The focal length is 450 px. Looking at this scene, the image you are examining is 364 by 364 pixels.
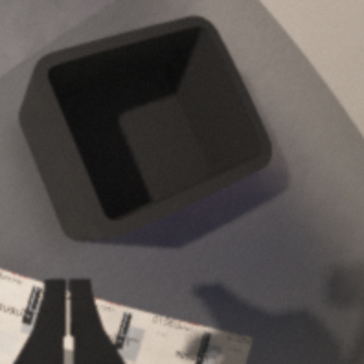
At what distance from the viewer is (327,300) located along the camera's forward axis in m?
0.388

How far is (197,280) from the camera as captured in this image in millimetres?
332

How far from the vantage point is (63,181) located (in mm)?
246

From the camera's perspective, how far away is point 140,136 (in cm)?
32.7

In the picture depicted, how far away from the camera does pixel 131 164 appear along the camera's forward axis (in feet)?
1.050

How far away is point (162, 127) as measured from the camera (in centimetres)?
33.7

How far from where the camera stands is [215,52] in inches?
11.32

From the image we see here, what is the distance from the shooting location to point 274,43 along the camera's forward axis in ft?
1.354
